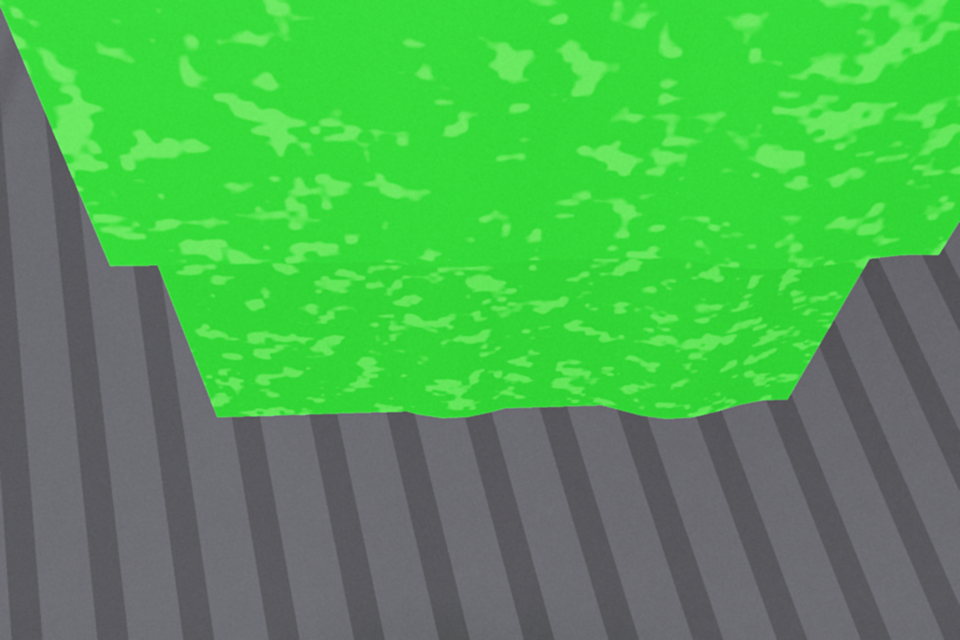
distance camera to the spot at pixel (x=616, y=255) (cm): 25
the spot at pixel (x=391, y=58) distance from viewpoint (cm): 20
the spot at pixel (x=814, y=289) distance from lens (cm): 30
